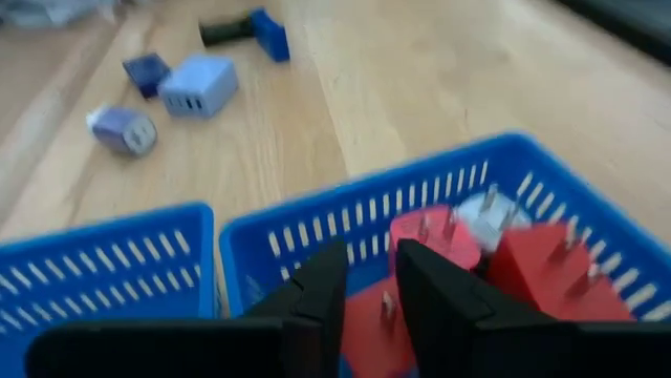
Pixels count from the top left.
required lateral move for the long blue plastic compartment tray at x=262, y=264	Left.
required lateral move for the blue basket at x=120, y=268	Left.
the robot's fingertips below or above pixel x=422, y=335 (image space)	Above.
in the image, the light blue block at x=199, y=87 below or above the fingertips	Above.
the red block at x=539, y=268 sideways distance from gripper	6 centimetres to the right.
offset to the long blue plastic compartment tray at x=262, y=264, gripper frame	4 centimetres to the left; 3 centimetres down; 4 centimetres forward.
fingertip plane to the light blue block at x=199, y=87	19 centimetres.
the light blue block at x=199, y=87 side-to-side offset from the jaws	12 centimetres to the left.
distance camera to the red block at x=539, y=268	12 centimetres.
